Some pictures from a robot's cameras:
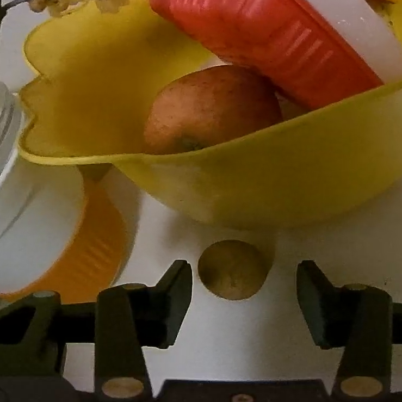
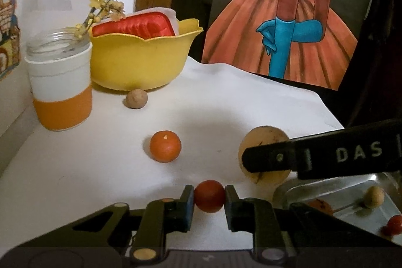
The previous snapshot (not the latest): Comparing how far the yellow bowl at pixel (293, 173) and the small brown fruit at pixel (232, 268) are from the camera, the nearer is the yellow bowl.
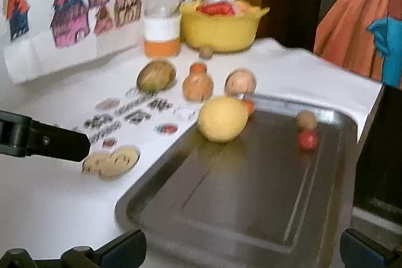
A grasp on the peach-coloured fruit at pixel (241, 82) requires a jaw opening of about 0.050 m.
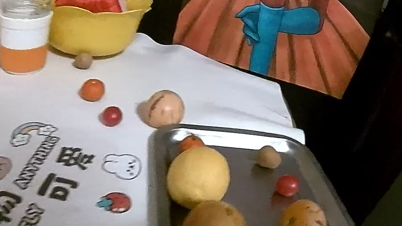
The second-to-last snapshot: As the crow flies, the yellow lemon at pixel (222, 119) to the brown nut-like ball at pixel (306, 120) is 0.118 m.
